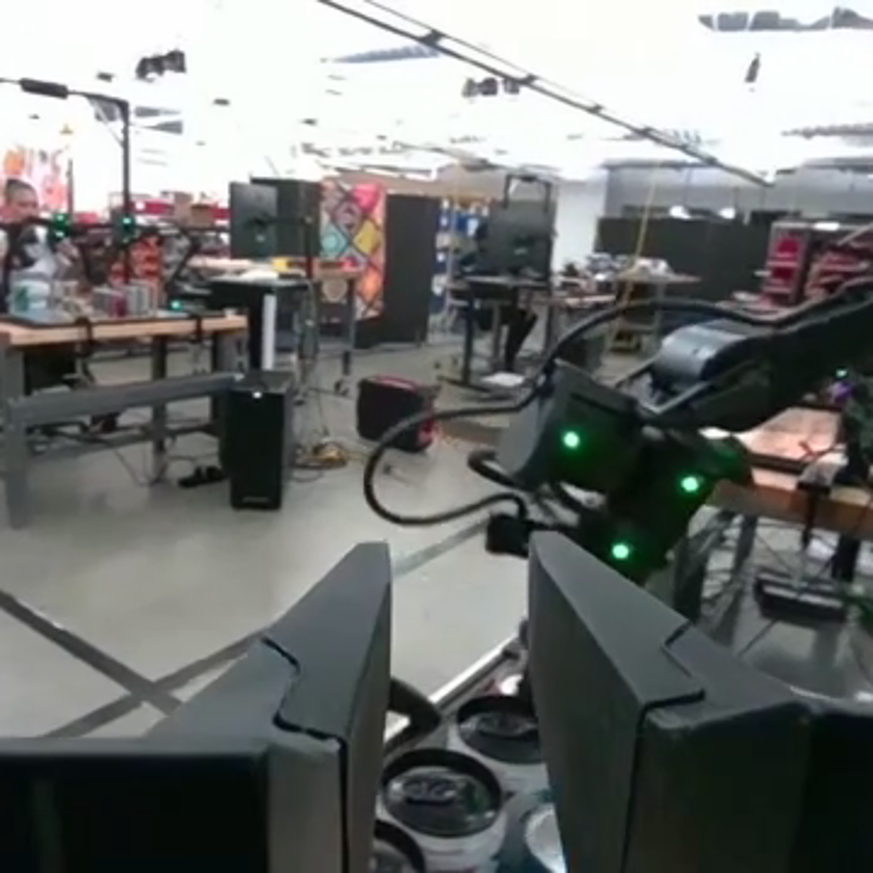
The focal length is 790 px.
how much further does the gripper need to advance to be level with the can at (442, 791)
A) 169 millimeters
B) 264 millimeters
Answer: A) 169 millimeters
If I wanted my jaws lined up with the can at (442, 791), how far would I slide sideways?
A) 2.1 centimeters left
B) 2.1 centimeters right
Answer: B) 2.1 centimeters right
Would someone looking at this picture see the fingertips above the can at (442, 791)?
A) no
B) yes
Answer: B) yes
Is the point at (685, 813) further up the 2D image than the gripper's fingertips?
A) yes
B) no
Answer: B) no
